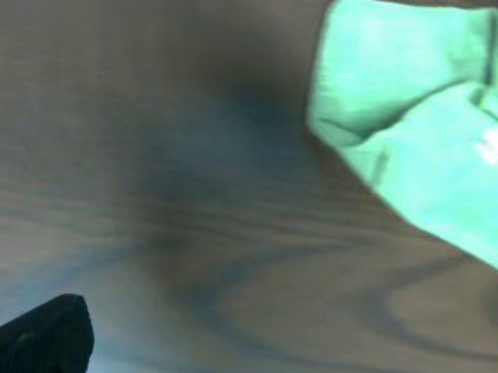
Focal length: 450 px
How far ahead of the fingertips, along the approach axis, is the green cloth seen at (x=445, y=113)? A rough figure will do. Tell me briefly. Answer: 25 cm more.
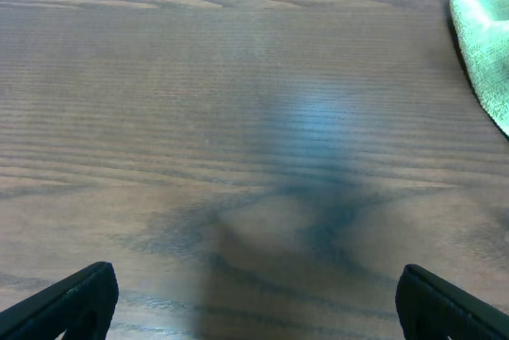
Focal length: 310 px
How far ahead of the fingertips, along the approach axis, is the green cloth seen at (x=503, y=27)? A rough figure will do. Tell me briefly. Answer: 21 cm more.
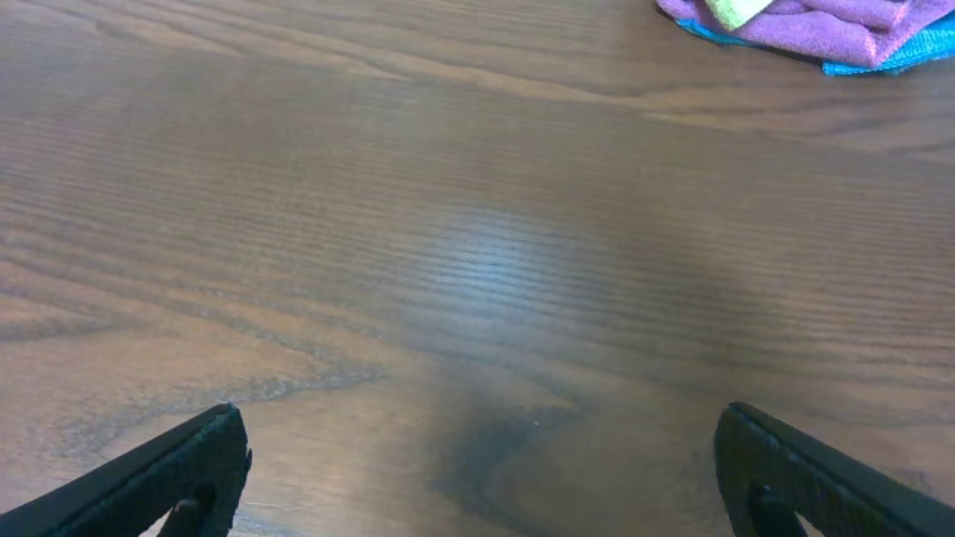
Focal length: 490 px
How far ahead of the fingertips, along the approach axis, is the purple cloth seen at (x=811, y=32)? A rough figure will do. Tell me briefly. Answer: 26 cm more.
